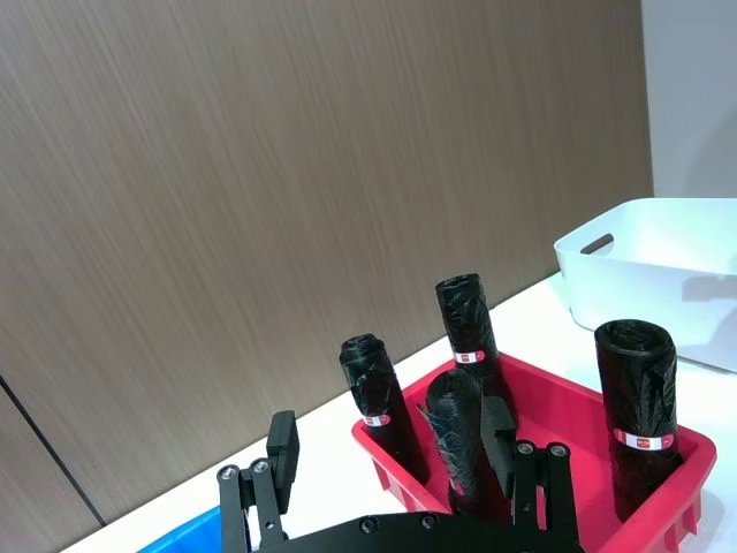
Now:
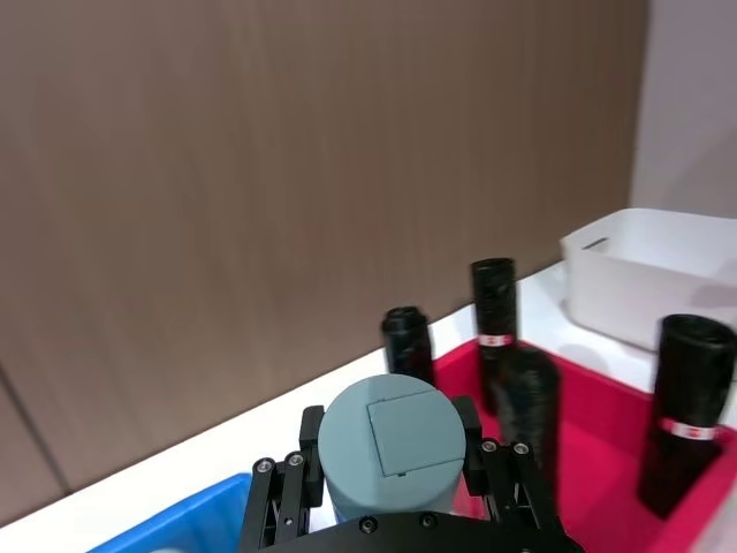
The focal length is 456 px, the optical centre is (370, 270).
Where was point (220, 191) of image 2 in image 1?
[203, 243]
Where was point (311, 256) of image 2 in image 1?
[300, 290]
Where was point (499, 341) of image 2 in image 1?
[471, 358]
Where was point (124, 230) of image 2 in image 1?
[121, 289]
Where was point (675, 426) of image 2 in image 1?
[627, 437]
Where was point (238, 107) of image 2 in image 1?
[209, 166]
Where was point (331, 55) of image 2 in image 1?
[290, 103]
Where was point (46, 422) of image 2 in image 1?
[76, 463]
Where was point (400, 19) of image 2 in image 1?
[355, 56]
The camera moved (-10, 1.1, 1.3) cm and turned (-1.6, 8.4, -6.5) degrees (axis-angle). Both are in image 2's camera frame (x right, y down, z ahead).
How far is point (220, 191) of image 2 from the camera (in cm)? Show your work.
Same point in image 1: (203, 243)
Lens distortion: small
Without the rotation = (203, 243) rotated by (1.6, -8.4, 6.5) degrees = (127, 204)
Shift in x = 127 - 220 = -93 px
Pixels from centre = 127 - 370 = -243 px
Depth = (focal length * move right - pixels from centre * move ahead) / shift = (456 * (-10) - (-243) * 1.3) / (-93) = (-4560 - (-315.9)) / (-93) = -4244.1 / (-93) = 45.6 cm
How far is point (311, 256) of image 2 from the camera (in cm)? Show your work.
Same point in image 1: (300, 290)
Lens distortion: small
Without the rotation = (300, 290) rotated by (1.6, -8.4, 6.5) degrees = (229, 266)
Shift in x = 229 - 311 = -82 px
Pixels from centre = 229 - 370 = -141 px
Depth = (focal length * move right - pixels from centre * move ahead) / shift = (456 * (-10) - (-141) * 1.3) / (-82) = (-4560 - (-183.3)) / (-82) = -4376.7 / (-82) = 53.4 cm
